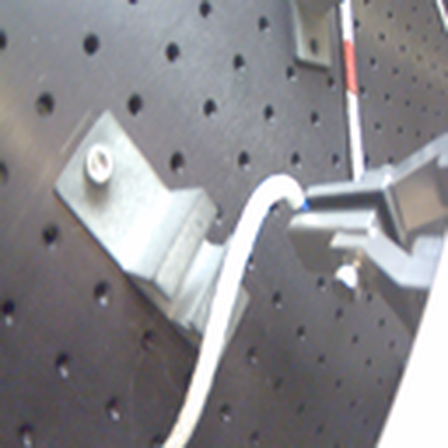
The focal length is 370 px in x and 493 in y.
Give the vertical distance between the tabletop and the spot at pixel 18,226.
around 0.0 inches

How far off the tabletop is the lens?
around 5.1 inches

